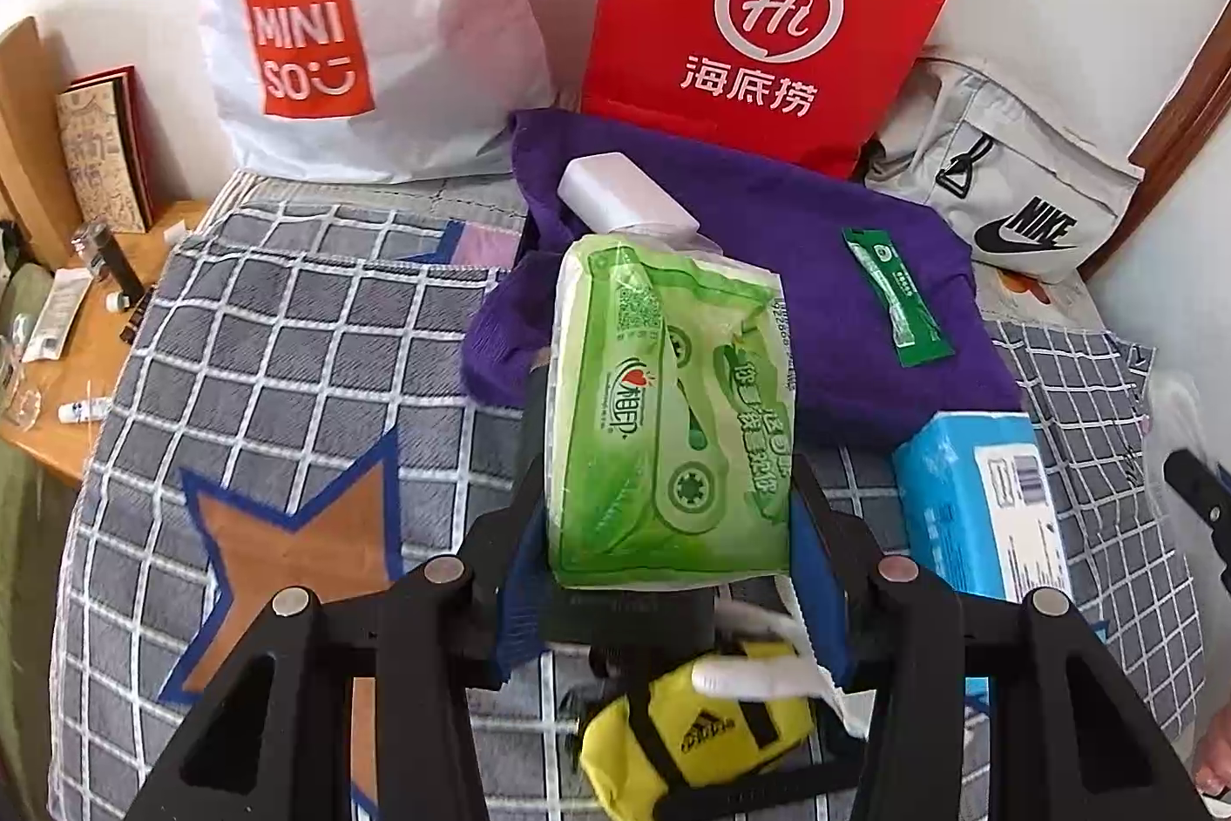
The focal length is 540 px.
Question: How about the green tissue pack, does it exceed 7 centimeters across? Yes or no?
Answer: No.

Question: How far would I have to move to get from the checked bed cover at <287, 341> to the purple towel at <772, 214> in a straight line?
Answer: 34.4 centimeters.

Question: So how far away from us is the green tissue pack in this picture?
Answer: 10.4 centimeters.

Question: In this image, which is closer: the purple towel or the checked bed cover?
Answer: The checked bed cover.

